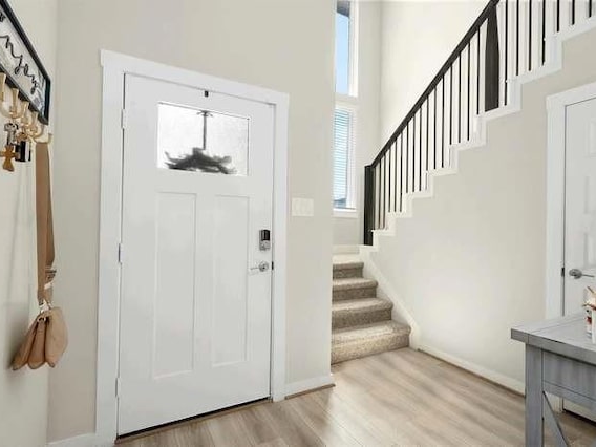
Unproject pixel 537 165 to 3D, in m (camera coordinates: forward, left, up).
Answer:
(2.44, -1.72, 0.42)

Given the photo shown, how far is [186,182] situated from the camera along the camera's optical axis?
216 centimetres

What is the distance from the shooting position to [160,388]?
2.09 metres

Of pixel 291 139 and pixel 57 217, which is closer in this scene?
pixel 57 217

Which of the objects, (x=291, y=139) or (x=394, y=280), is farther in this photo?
(x=394, y=280)

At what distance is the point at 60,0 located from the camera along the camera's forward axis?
6.00ft

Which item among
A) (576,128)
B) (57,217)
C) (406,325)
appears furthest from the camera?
(406,325)

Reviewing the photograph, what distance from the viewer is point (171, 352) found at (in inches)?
83.4

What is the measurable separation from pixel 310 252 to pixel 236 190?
0.74 meters

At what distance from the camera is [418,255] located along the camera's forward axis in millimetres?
3478

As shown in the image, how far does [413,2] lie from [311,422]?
545 cm

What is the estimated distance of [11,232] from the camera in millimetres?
1202

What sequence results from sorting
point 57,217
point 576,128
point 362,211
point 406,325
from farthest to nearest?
point 362,211 → point 406,325 → point 576,128 → point 57,217

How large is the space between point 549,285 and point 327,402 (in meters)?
1.74

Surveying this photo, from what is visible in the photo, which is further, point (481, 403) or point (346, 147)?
point (346, 147)

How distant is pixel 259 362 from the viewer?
242cm

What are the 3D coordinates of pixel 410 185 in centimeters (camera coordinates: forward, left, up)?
(406, -134, 45)

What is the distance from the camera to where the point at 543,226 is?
7.89 ft

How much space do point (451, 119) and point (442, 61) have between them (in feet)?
4.75

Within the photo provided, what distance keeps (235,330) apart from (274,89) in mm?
1687

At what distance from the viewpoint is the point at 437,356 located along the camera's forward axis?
10.5 feet

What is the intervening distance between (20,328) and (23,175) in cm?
57

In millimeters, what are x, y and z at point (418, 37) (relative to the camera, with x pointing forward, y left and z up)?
(4904, -1720, 2663)
